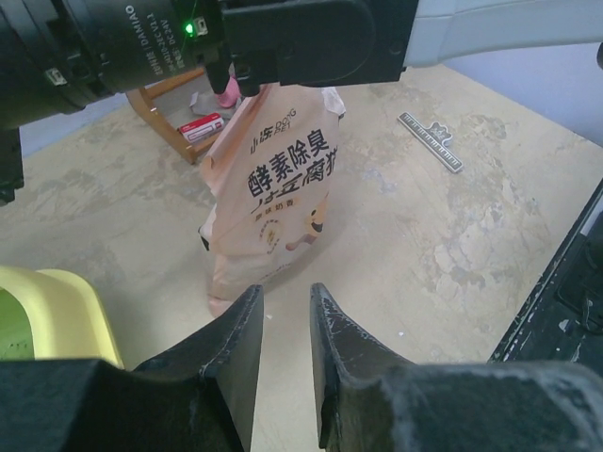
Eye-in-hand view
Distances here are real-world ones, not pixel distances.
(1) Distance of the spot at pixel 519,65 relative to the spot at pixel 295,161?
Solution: roughly 59.9cm
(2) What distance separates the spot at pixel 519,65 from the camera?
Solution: roughly 69.3cm
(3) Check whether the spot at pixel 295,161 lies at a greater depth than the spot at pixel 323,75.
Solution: yep
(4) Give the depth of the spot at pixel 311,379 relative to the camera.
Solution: roughly 42.3cm
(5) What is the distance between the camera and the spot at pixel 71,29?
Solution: roughly 12.9cm
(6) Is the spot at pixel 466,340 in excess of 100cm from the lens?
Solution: nope
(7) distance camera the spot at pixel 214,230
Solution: roughly 30.5cm
